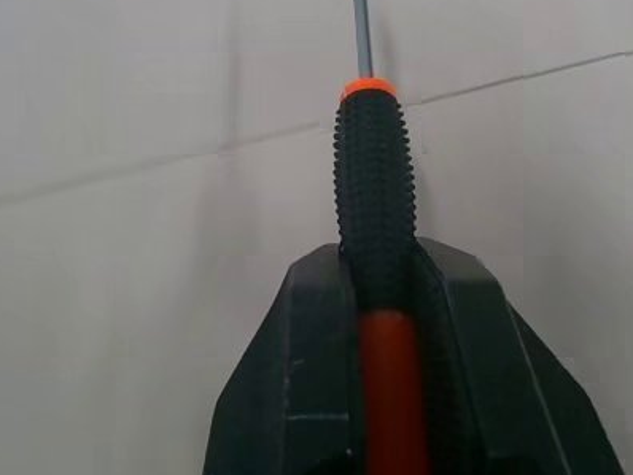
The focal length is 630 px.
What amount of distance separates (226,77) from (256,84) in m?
0.01

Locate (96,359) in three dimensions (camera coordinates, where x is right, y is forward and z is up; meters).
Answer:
(-0.048, 0.137, -0.027)

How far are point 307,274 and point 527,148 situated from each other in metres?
0.09

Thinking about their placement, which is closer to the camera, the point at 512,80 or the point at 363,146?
the point at 363,146

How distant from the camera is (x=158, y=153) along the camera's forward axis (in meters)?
0.17

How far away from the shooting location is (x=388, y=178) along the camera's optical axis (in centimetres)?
9.3

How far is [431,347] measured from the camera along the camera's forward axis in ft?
0.24

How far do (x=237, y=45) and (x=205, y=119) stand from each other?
0.099ft

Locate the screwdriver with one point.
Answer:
[371, 181]

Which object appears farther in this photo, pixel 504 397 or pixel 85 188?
pixel 85 188

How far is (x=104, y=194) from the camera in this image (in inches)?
6.54

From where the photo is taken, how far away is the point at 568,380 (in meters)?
0.07

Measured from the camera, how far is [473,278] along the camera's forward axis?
7.5cm

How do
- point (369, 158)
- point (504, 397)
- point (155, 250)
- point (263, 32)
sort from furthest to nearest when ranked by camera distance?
point (263, 32), point (155, 250), point (369, 158), point (504, 397)

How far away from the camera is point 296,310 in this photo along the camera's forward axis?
0.07 metres

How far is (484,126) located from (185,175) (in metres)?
0.08

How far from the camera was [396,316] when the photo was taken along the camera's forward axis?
0.08 m

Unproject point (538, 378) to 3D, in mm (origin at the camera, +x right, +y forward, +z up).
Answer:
(23, 64, -15)
